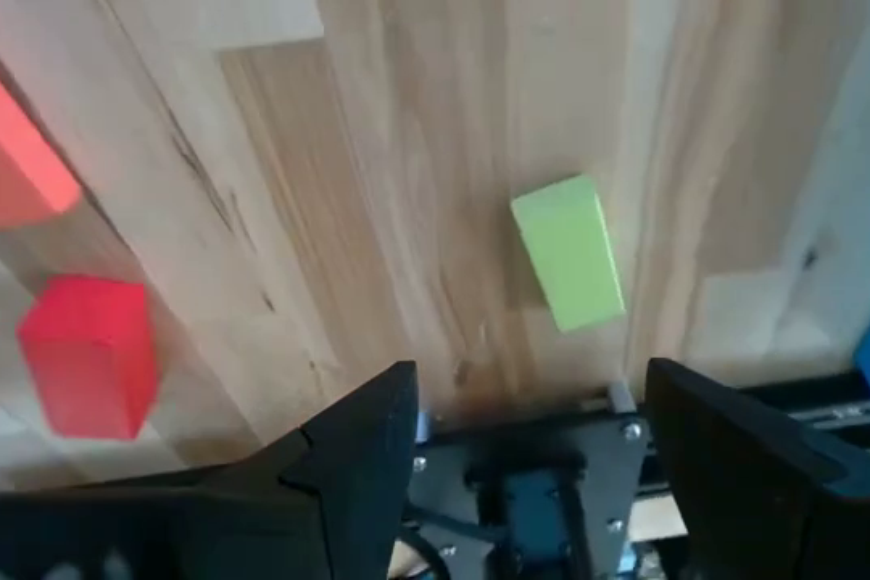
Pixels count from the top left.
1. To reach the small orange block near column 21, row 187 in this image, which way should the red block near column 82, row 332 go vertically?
Up.
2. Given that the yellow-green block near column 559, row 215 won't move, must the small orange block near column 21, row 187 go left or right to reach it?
Right.
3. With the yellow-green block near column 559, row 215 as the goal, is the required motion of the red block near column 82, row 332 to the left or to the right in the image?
Right.
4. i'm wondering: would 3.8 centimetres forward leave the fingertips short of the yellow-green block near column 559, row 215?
Yes.
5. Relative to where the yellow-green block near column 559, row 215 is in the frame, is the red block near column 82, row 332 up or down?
Down.
